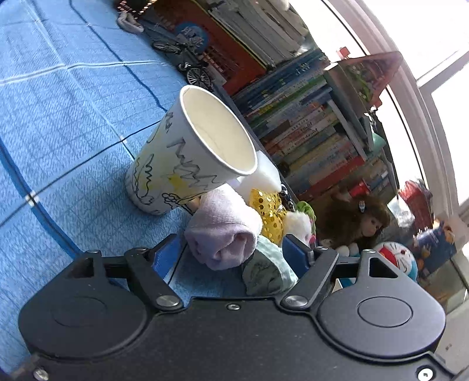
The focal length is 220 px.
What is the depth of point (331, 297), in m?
0.06
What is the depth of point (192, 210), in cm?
20.9
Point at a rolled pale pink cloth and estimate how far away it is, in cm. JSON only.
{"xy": [225, 234], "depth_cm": 15.7}
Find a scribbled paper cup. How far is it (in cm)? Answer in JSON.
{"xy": [190, 152], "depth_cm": 12.4}
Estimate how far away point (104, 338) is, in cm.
3.8
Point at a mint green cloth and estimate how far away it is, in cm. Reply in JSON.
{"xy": [266, 273], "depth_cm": 19.6}
